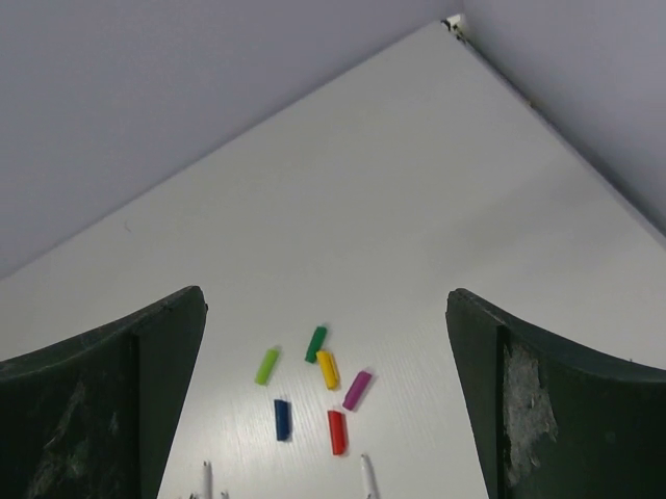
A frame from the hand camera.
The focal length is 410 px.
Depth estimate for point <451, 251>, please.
45.4 cm.
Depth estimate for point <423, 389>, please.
39.8 cm.
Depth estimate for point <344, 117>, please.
62.2 cm.
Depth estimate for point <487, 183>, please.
47.7 cm.
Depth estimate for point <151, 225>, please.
67.9 cm.
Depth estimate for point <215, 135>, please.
69.6 cm.
